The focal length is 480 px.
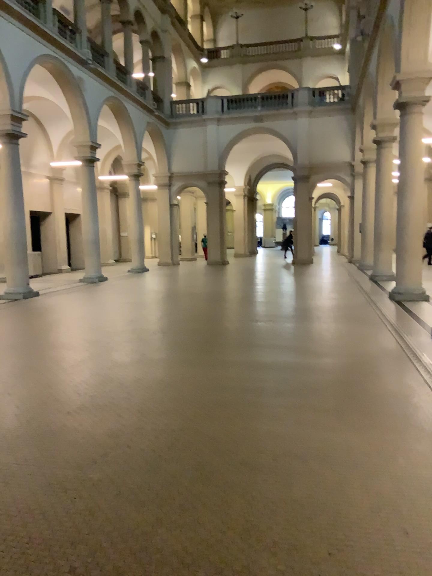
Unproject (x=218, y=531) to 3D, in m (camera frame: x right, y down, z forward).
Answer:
(0.02, 1.28, 2.45)

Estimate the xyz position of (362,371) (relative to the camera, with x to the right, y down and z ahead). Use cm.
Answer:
(153, 93, 497)

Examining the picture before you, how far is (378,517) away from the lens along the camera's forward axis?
253cm

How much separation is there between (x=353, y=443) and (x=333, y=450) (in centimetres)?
19

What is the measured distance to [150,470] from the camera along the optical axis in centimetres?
307

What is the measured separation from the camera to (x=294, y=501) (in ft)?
8.85

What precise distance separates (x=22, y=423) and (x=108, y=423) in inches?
27.8

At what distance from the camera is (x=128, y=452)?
10.9 ft

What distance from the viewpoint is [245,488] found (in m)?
2.84

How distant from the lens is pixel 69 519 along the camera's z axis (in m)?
2.56

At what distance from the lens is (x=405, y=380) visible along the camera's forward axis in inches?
185

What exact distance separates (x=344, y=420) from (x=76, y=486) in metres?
2.08

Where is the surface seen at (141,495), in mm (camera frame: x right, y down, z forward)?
(-427, 1244, 2781)

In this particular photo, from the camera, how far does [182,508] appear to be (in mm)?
2645

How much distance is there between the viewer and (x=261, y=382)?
188 inches
